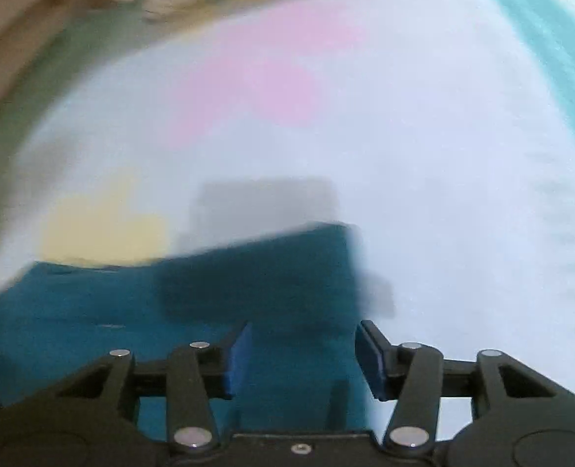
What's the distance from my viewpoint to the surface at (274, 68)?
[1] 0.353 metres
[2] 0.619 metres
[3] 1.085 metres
1
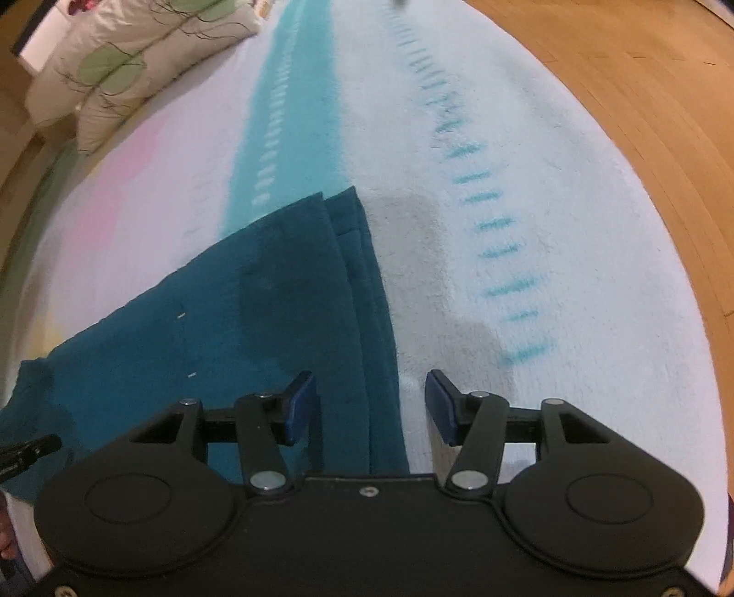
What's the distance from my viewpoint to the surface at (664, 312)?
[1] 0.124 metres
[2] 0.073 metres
1
